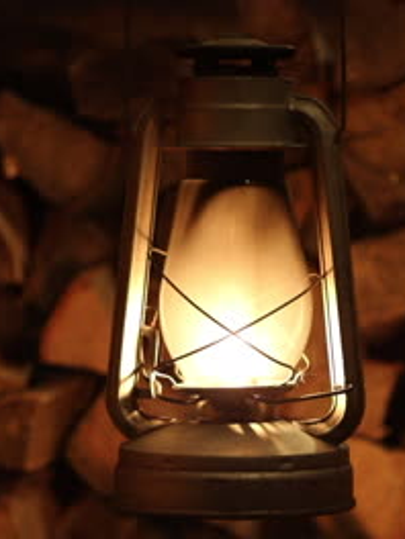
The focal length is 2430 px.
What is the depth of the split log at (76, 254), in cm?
182.9
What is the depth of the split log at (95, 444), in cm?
180.4
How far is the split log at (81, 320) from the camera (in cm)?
180.2
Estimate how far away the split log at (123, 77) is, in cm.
180.3
